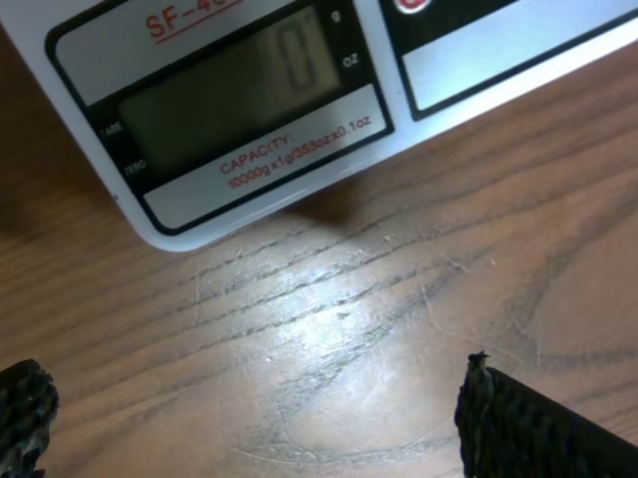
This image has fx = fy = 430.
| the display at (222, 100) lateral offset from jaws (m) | 0.008 to the left |
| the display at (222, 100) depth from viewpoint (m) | 0.105 |
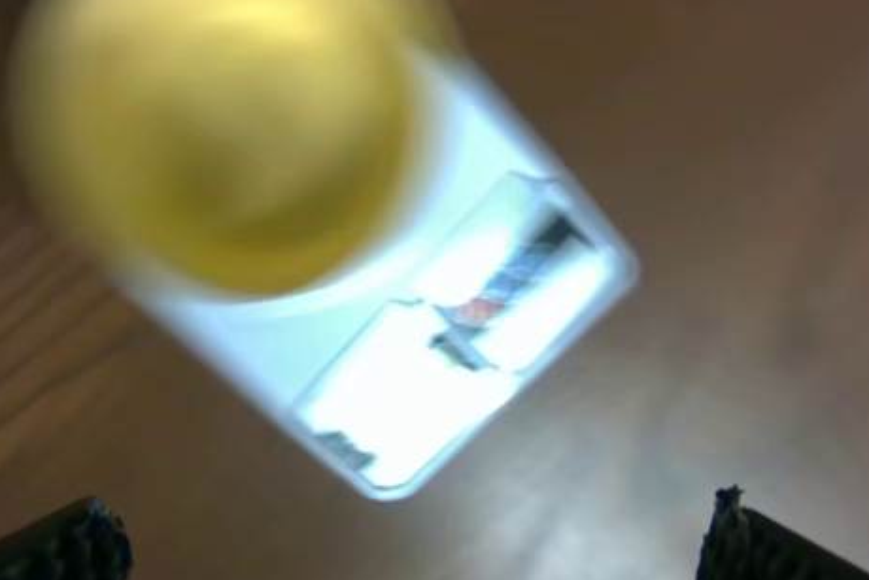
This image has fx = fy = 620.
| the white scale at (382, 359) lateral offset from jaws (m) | 0.014 to the left |
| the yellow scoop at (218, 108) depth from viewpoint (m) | 0.223 |
